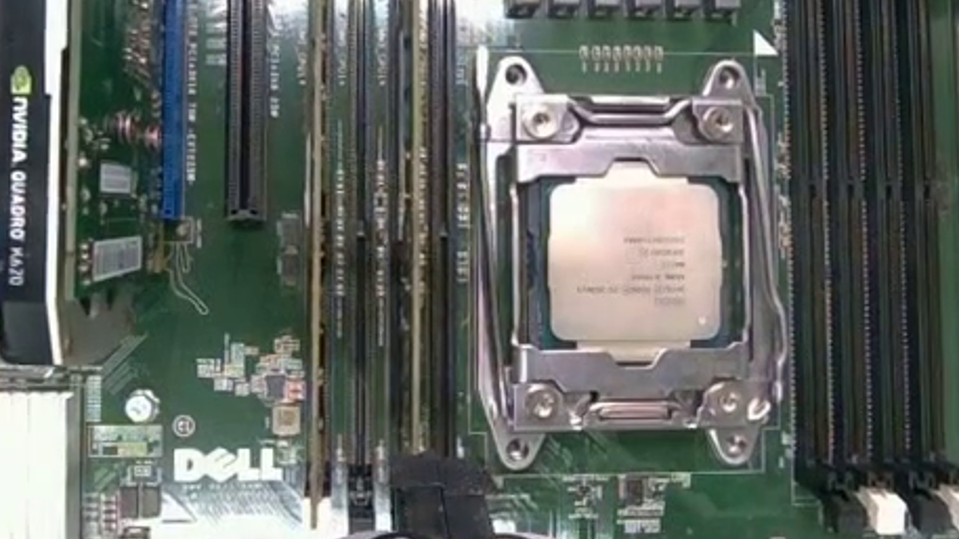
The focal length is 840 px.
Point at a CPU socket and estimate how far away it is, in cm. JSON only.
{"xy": [624, 259], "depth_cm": 20.4}
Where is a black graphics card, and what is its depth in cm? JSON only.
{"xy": [24, 120], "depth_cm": 13.8}
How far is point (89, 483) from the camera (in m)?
0.202
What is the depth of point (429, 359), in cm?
20.6
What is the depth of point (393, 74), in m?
0.210
